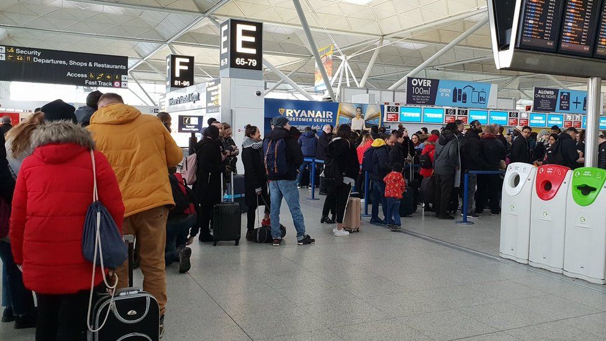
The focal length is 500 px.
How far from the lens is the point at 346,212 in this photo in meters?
7.50

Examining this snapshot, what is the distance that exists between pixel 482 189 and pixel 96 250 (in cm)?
853

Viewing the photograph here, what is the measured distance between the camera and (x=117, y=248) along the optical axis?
2.62m

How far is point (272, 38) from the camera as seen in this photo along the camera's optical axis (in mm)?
26016

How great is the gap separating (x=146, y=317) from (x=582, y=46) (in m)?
5.60

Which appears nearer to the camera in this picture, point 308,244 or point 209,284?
point 209,284

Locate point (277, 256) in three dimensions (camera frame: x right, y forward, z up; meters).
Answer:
(-0.30, 5.88, -1.02)

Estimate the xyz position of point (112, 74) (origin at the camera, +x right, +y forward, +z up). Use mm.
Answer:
(-6133, 15930, 3072)

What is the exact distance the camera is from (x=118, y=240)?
2648mm

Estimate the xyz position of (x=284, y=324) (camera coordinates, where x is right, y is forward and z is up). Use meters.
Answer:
(-0.14, 3.75, -1.17)

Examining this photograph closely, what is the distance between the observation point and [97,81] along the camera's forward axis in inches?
623

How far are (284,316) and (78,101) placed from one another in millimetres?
38613

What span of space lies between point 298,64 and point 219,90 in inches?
884

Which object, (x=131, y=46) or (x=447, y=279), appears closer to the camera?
(x=447, y=279)

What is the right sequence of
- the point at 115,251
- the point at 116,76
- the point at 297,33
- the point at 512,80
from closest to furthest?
the point at 115,251, the point at 116,76, the point at 297,33, the point at 512,80

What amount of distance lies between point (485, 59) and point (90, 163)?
28.5 m

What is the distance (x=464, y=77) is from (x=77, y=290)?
39698 millimetres

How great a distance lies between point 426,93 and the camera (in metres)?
16.8

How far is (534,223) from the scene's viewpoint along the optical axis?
563cm

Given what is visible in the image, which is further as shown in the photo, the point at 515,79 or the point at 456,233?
the point at 515,79

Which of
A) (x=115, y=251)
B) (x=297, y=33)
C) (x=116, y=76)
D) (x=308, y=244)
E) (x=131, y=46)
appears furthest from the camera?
(x=131, y=46)

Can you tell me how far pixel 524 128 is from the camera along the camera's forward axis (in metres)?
10.2

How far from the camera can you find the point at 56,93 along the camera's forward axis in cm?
3566
